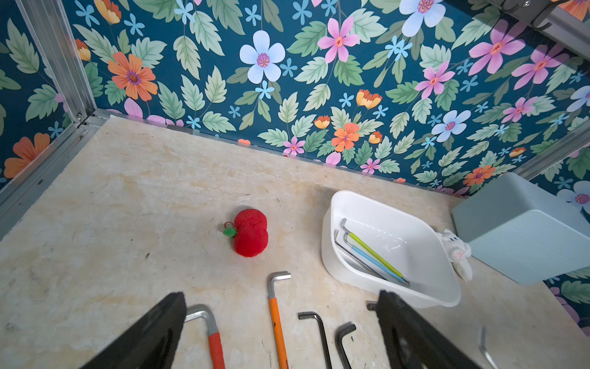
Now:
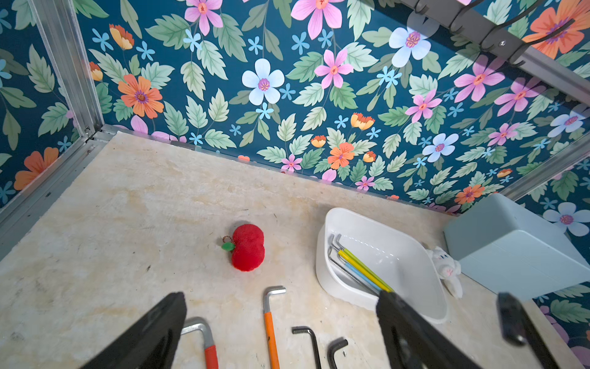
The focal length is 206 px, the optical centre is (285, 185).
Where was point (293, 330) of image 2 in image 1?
[299, 316]
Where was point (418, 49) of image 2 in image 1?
[432, 14]
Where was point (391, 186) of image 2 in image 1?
[397, 169]
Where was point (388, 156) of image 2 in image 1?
[395, 136]
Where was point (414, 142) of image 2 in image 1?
[423, 121]
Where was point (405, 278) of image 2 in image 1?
[414, 262]
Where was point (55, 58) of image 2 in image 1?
[37, 35]
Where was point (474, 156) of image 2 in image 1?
[486, 135]
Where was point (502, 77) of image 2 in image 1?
[522, 45]
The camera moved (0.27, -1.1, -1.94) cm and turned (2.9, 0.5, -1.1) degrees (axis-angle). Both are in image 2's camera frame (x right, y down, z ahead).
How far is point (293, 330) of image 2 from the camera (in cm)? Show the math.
In image 1: (299, 316)
Lens distortion: small, but non-square pixels can throw off triangulation
Depth by eye ≈ 31.5 cm
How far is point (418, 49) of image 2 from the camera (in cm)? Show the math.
In image 1: (432, 14)
Lens distortion: small, but non-square pixels can throw off triangulation
Depth by eye ≈ 40.2 cm
